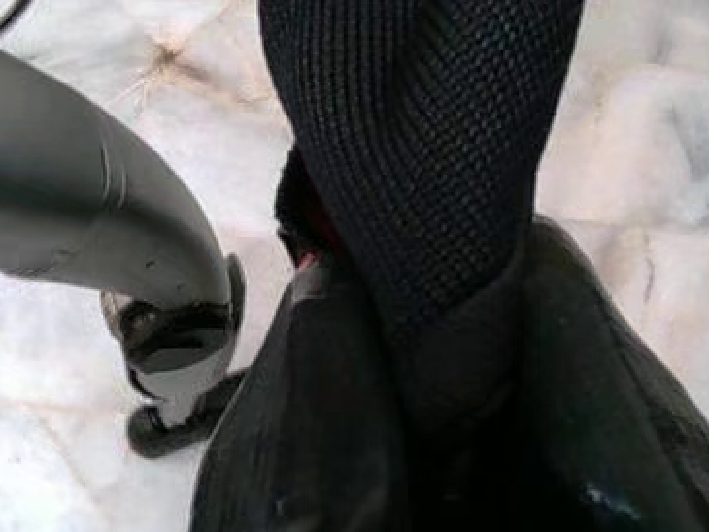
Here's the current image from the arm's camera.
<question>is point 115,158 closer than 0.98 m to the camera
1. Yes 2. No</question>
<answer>1</answer>
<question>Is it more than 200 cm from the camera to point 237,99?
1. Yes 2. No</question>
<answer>2</answer>
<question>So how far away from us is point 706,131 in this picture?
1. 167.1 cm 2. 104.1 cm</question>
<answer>2</answer>
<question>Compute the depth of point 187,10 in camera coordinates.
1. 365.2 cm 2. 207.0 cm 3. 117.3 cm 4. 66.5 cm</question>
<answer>3</answer>
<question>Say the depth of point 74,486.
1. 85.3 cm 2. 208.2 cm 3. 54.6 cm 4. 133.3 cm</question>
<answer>1</answer>
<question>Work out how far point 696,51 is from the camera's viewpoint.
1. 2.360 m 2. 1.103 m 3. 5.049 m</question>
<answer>2</answer>
